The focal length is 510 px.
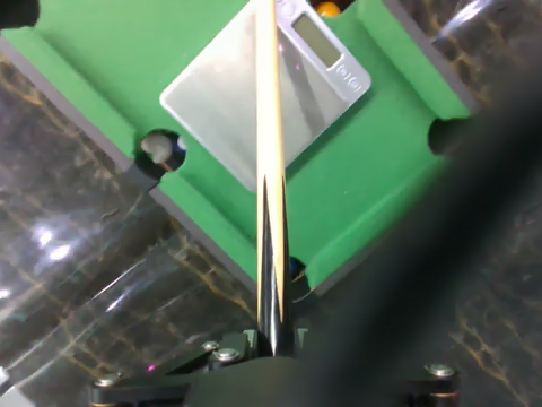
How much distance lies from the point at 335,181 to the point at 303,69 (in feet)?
0.312

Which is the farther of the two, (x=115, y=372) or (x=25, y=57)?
(x=115, y=372)

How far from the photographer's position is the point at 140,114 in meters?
0.396

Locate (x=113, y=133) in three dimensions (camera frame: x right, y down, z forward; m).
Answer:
(-0.118, -0.052, 0.388)

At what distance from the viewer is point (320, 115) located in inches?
15.45

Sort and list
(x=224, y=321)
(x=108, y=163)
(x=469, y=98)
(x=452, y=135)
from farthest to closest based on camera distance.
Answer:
(x=224, y=321)
(x=108, y=163)
(x=452, y=135)
(x=469, y=98)

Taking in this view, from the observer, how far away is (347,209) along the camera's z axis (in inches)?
16.75

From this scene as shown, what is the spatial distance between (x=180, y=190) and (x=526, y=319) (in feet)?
1.260

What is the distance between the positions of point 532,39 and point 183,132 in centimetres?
32.1

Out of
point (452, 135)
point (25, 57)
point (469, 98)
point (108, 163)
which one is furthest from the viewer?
point (108, 163)

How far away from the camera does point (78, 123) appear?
0.385 m

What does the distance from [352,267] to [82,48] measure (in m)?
0.271

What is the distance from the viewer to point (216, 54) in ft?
1.232

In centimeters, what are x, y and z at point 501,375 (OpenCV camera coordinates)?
(24.7, 18.4, 54.5)

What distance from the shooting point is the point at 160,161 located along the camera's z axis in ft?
1.402

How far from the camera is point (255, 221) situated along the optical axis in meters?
0.419

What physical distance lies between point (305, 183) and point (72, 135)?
20.7 centimetres

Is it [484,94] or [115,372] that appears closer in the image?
[484,94]

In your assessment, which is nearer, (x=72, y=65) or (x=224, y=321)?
(x=72, y=65)

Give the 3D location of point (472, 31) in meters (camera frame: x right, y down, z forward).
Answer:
(0.178, -0.152, 0.447)

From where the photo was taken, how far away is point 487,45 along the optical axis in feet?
1.482

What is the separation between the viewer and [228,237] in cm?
41.3

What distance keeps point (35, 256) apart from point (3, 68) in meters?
0.166
